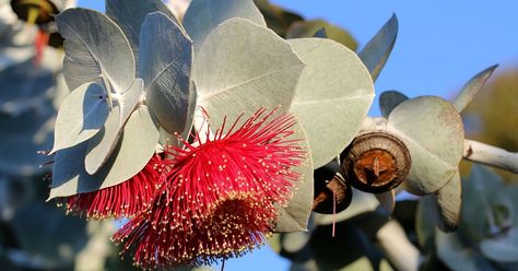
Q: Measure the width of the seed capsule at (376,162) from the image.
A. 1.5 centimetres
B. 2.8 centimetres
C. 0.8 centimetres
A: B
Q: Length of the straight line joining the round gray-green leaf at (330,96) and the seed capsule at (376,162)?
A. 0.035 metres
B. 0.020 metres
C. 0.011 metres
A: A
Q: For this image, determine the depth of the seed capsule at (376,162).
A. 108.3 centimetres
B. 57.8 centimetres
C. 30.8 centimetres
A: B
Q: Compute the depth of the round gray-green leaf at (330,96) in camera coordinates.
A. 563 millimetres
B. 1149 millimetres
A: A
